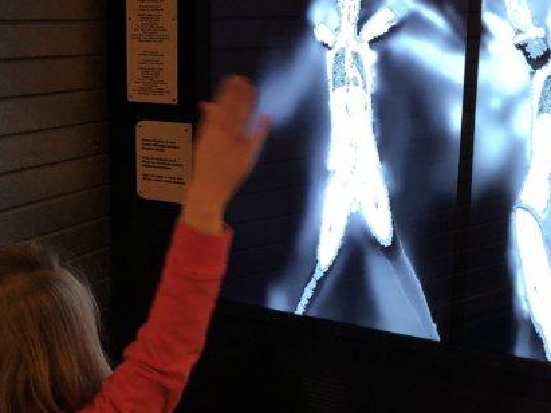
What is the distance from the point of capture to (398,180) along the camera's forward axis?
139 inches

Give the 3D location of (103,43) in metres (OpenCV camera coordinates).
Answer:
(-0.69, -0.65, 4.21)

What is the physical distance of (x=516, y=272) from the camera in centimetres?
332

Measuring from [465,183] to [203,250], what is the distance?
2260mm

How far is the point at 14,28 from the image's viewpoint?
3.73 m

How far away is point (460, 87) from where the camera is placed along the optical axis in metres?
3.40

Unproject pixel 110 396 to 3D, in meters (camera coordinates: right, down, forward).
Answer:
(-0.22, 0.25, 1.34)

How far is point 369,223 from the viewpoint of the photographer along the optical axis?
3.61m

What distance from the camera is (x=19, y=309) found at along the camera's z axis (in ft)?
4.41

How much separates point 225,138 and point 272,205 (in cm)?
259

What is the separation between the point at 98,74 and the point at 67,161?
1.29 feet

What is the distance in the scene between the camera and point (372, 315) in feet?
12.0

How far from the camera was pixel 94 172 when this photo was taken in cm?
421

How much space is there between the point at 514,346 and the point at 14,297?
2347mm

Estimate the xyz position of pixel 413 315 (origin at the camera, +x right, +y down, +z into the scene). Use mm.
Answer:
(473, 377, 3576)

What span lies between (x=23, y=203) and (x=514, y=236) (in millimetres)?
1772

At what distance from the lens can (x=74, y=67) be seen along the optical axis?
13.3ft

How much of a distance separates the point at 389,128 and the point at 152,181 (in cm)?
108
